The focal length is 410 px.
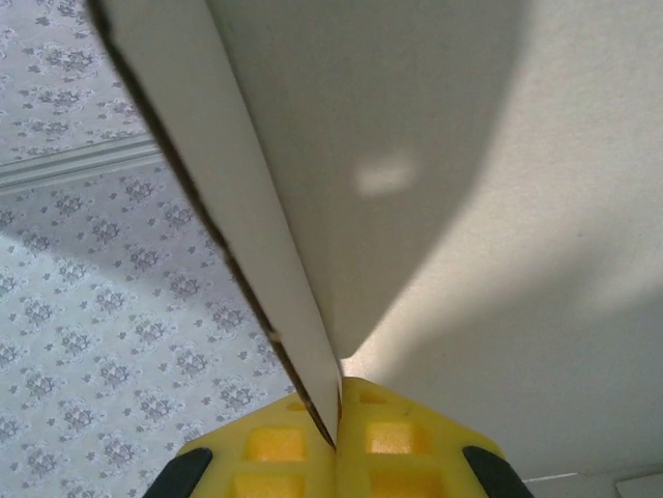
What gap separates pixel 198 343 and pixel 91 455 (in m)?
0.237

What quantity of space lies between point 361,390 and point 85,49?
1.759 feet

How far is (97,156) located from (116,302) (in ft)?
0.804

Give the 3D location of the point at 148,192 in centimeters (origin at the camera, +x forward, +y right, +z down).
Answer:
(67.2, -30.7, -9.5)

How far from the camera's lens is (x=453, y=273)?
10.6cm

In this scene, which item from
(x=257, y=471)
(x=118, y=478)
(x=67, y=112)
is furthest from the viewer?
(x=118, y=478)

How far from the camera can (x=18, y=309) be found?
0.670m

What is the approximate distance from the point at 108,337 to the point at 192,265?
17.8 cm

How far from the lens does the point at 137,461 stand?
0.602 metres

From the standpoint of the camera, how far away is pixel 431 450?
0.064 meters

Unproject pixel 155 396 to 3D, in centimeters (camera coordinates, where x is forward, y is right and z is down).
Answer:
(61.4, -27.1, 22.5)

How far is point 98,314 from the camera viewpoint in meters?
0.649

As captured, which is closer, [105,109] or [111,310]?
[105,109]

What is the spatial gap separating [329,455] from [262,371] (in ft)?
1.855

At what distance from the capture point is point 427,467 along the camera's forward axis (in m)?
0.059

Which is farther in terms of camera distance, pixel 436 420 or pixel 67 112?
pixel 67 112

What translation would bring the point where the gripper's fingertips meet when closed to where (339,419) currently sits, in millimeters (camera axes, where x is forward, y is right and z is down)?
(-21, 0, -5)

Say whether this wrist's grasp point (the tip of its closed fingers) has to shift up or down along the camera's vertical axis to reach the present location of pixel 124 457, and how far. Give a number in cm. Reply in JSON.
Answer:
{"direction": "down", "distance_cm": 27.8}

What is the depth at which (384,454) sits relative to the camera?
63 millimetres

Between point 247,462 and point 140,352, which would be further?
point 140,352

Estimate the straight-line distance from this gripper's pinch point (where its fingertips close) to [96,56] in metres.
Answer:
0.537

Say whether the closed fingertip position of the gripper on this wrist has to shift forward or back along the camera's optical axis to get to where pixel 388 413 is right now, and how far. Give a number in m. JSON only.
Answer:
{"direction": "back", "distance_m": 0.019}

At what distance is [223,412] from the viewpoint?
59.6 centimetres

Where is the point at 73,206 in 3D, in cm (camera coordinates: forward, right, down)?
(68.6, -44.5, -7.3)

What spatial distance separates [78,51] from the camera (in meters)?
0.458

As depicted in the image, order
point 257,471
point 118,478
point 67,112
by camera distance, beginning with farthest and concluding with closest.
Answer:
point 118,478
point 67,112
point 257,471

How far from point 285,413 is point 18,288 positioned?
79.6 cm
